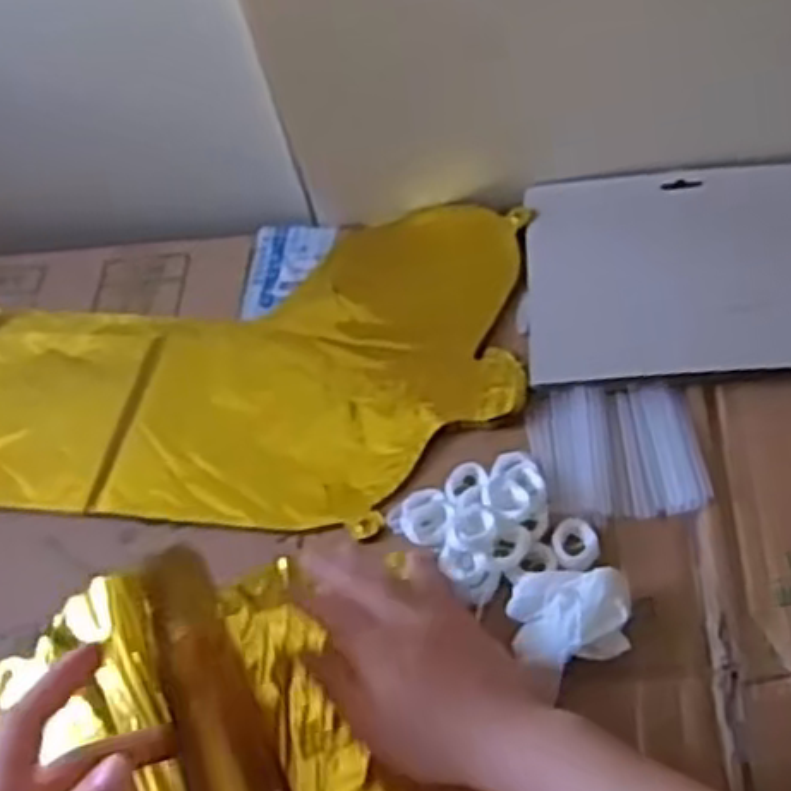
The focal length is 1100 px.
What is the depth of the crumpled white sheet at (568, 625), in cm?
52.3
